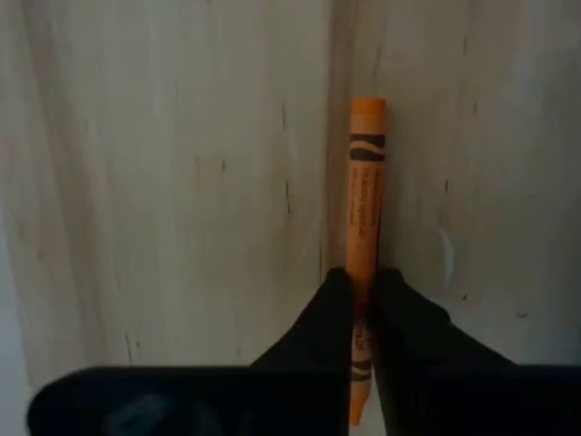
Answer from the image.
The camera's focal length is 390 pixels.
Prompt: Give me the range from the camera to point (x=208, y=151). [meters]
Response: 0.101 meters

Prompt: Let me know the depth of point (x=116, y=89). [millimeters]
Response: 101 millimeters

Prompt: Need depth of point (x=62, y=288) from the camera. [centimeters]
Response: 11.5 centimeters

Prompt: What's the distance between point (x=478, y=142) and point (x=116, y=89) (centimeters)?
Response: 8.9 centimeters

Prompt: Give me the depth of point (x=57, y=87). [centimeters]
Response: 10.3 centimeters

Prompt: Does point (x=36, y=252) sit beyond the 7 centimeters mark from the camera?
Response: Yes

